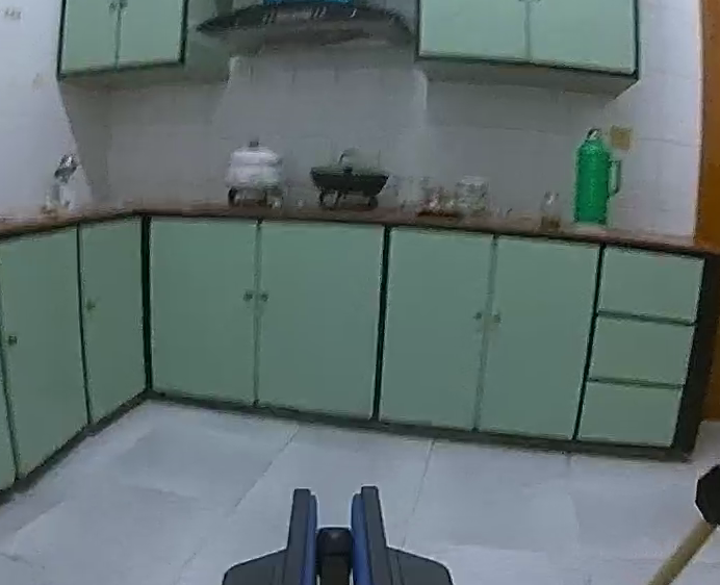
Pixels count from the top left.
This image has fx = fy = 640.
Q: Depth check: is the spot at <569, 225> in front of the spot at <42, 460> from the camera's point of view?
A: Nope.
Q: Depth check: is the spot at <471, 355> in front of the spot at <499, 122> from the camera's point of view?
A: Yep.
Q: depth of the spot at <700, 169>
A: 2.40 metres.
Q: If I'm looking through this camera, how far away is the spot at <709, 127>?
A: 2.36 metres.
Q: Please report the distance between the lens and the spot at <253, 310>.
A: 2.34 metres.
